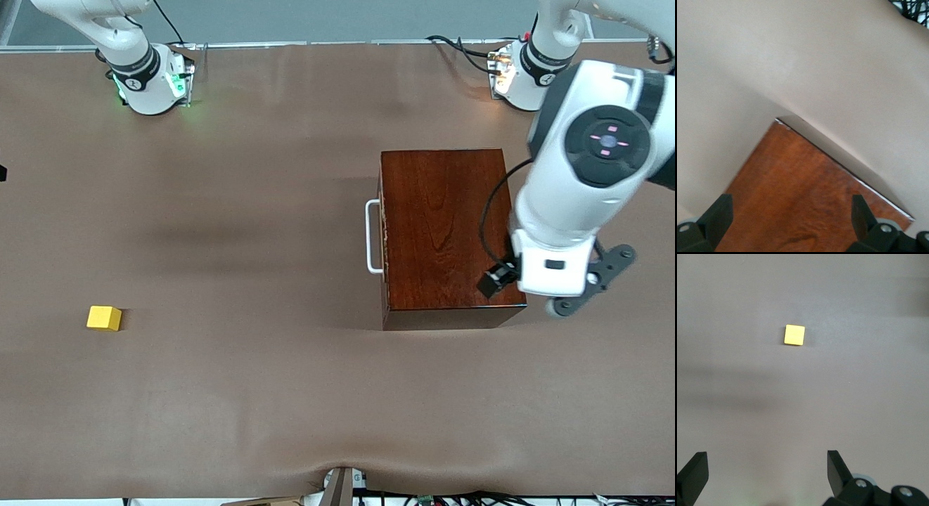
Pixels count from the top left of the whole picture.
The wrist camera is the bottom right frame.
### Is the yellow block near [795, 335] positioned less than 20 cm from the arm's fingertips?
no

